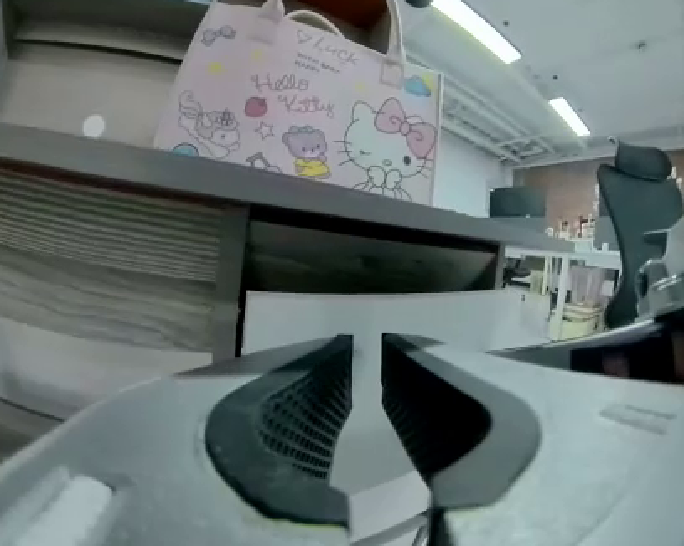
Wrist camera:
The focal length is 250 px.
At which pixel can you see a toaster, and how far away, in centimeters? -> This photo doesn't show any toaster.
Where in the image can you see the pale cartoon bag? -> (310, 131)
